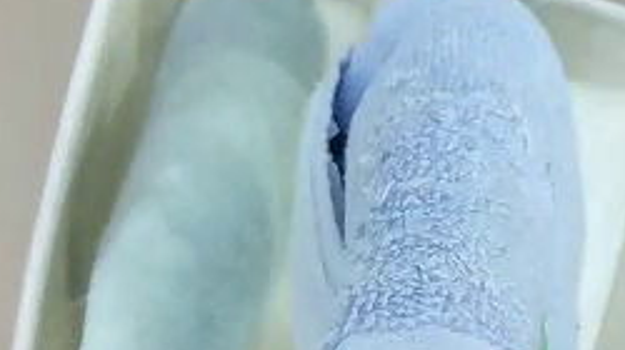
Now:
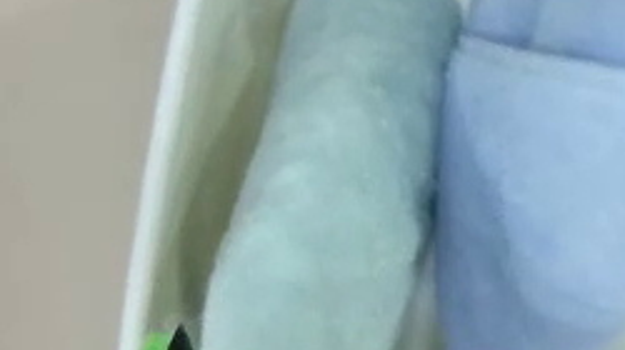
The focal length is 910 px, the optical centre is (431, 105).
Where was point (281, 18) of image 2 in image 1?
[163, 31]
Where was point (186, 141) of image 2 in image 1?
[83, 136]
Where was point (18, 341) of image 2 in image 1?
out of view
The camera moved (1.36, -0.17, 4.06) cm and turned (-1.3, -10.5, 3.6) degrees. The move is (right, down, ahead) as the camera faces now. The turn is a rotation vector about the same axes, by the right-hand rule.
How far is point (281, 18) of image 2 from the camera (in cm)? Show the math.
In image 1: (163, 31)
Lens distortion: too large to triangulate
Depth by eye ≈ 37.4 cm
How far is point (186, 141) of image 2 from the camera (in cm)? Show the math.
In image 1: (83, 136)
Lens distortion: too large to triangulate
Depth by eye ≈ 27.9 cm
